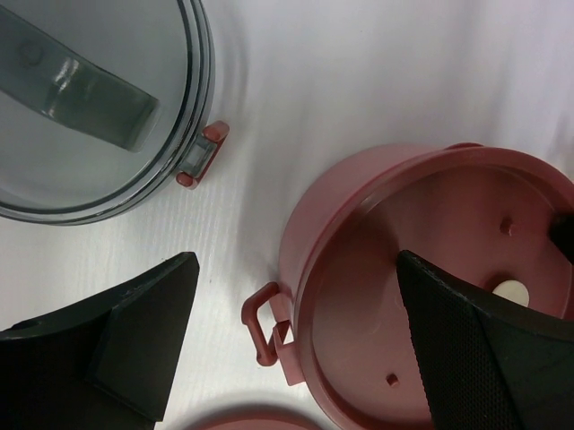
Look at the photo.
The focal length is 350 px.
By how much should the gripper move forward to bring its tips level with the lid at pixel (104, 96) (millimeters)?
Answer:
29 mm
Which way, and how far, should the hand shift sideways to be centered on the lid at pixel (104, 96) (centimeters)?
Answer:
6.8 cm left
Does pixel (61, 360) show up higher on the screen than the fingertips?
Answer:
no
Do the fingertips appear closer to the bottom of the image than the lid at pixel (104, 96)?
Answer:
yes
